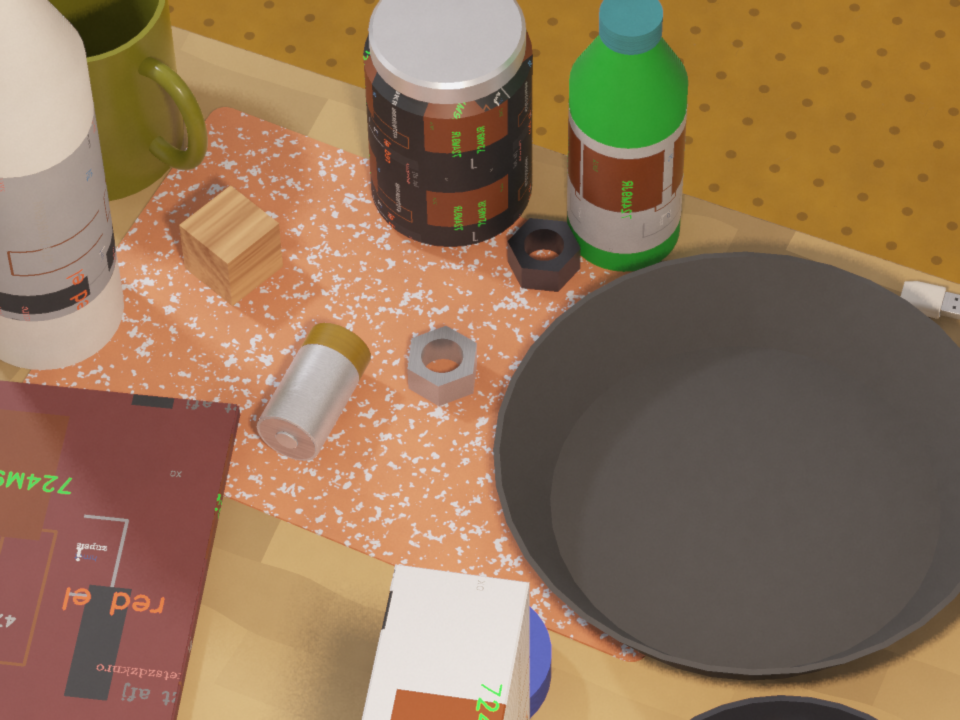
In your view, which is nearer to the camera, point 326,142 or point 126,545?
point 126,545

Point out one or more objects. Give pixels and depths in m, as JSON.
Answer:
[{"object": "nut", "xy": [543, 240], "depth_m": 1.744}, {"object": "battery", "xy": [314, 391], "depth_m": 1.660}]

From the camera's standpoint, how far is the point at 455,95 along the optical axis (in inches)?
65.14

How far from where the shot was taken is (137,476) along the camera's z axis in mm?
1660

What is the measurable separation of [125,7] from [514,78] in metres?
0.23

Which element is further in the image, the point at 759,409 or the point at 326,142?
the point at 326,142

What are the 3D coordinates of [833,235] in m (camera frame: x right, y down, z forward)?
(0.301, -0.106, 2.955)

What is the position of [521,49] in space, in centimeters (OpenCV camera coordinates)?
(2.0, -14.9, 166.5)

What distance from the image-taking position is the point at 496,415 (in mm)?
1690

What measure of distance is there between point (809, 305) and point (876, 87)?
54.65 inches

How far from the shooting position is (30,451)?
5.476 feet

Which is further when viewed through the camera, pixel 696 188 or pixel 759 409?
pixel 696 188

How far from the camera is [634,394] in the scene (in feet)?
5.55

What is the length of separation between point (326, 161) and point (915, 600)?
394 mm

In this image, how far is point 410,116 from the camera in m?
1.67

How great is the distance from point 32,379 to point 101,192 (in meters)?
0.12

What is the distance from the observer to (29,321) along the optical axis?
1.68 meters

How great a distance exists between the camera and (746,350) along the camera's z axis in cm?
170.6
